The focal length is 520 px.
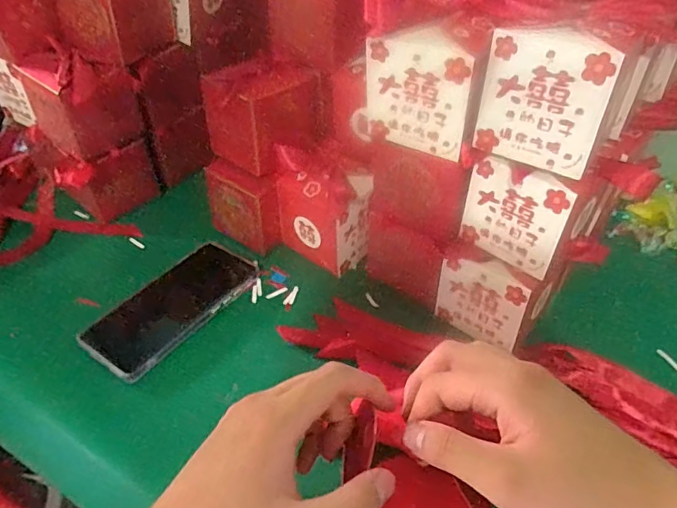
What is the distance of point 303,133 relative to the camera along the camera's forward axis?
53.8 cm

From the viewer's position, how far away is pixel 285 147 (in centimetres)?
53.0

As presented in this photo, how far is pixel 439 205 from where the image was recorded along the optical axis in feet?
1.466

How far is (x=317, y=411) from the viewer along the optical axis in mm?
283

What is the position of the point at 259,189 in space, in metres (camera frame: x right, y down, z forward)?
(-0.082, -0.067, 0.540)

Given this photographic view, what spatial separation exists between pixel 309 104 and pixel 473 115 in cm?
20.6

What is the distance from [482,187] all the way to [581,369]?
179 mm

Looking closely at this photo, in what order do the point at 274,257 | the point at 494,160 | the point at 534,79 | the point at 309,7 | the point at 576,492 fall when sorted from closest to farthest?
the point at 576,492 < the point at 534,79 < the point at 494,160 < the point at 309,7 < the point at 274,257

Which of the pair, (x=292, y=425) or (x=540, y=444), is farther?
(x=292, y=425)

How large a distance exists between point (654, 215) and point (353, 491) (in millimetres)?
524

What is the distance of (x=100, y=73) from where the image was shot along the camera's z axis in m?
0.531

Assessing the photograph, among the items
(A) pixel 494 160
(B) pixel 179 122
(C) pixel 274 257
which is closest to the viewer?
(A) pixel 494 160

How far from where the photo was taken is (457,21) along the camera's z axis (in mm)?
363

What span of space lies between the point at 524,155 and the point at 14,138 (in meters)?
0.686

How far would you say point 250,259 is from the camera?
22.65 inches

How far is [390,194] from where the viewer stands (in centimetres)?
47.5

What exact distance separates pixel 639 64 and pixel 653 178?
8.3 cm

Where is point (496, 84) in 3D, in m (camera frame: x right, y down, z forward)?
(0.108, -0.116, 0.357)

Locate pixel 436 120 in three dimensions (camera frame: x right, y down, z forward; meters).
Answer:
(0.073, -0.099, 0.387)

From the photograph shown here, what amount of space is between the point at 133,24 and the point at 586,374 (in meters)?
0.536

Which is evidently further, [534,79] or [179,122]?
[179,122]

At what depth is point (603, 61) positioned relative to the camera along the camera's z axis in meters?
0.310

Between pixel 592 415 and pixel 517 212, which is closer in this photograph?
pixel 592 415
